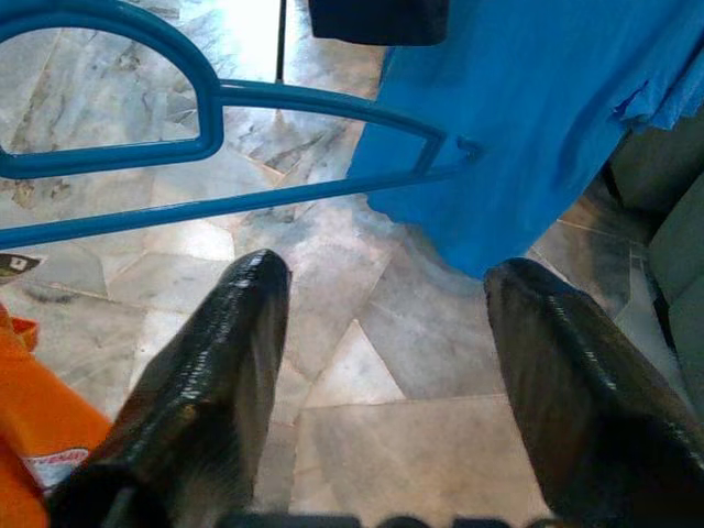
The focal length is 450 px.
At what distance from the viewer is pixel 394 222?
36.27 inches

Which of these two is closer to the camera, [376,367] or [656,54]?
[656,54]

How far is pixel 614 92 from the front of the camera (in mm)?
521

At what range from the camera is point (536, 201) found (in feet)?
2.163

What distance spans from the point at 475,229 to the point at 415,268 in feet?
0.501

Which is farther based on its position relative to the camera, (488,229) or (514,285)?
(488,229)

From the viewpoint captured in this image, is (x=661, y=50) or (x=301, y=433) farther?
(x=301, y=433)

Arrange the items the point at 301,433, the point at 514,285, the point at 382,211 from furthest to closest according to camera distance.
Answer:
the point at 382,211 > the point at 301,433 > the point at 514,285

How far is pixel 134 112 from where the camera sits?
3.288 ft

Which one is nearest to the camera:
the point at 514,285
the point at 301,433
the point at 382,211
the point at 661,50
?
the point at 514,285

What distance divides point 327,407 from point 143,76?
0.914 m

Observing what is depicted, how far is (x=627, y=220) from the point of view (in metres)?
1.016

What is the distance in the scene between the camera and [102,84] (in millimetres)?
1046

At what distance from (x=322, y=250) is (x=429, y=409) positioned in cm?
34.6

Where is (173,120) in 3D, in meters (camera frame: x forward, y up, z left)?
(1.006, 0.317, 0.408)

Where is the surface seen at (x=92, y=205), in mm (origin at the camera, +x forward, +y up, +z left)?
(849, 106, 499)

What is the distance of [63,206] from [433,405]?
0.767 meters

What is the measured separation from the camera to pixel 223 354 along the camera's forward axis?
6.3cm

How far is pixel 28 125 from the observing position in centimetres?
93.5

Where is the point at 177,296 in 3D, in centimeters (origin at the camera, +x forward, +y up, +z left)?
(76.6, -6.2, 30.2)

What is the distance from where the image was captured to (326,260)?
2.775 ft

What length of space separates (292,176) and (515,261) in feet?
2.927

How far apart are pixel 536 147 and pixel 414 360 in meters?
0.385
